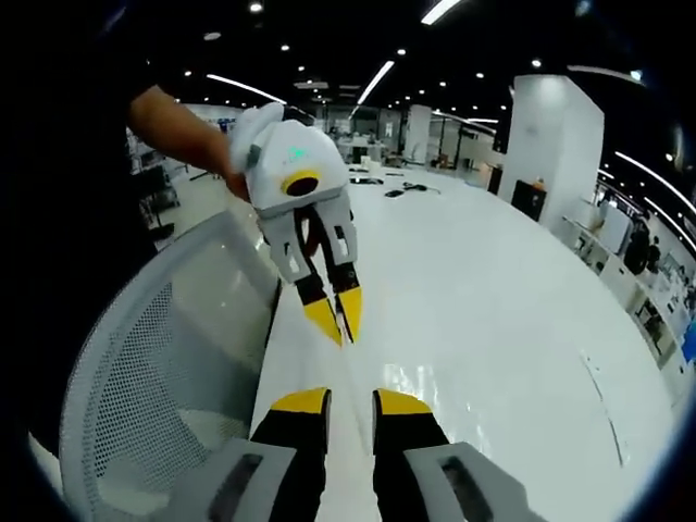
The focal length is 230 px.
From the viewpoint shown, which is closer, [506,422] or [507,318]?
[506,422]

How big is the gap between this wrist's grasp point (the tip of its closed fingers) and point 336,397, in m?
0.138

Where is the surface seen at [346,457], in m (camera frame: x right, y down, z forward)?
(-0.002, 0.177, 0.183)

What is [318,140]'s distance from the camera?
0.450 feet

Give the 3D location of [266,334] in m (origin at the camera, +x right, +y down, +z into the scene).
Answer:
(-0.120, 0.078, 0.319)

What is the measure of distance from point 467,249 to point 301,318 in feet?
1.551

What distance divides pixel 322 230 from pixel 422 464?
19.1 cm

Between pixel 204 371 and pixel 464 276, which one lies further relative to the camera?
pixel 464 276

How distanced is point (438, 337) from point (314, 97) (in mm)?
7057

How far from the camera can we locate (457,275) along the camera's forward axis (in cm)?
45.8

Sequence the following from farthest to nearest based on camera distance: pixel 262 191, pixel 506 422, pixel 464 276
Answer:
pixel 464 276
pixel 506 422
pixel 262 191

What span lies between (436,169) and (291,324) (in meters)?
6.256

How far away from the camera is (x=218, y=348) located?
236 mm

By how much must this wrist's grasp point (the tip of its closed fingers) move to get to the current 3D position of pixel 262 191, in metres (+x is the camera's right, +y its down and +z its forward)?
(-0.072, -0.118, 0.019)

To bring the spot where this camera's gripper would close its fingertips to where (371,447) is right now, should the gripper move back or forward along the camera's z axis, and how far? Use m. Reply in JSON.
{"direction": "forward", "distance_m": 0.065}

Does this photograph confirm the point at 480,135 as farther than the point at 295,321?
Yes

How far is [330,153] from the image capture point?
14.6 centimetres

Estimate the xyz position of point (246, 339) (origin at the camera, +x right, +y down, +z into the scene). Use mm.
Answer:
(-137, 79, 282)

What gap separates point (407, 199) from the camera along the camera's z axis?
2.880 feet

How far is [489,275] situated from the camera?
47.0cm

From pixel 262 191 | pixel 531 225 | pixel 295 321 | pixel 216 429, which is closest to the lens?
pixel 262 191

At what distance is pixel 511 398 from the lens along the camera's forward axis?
22.9cm

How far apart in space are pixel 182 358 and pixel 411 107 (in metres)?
6.577

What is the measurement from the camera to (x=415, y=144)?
5103 mm

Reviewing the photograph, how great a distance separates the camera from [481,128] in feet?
13.895

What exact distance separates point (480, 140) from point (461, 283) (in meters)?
6.243

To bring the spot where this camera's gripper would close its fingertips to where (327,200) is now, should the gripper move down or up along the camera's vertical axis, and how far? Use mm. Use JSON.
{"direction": "up", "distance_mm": 127}
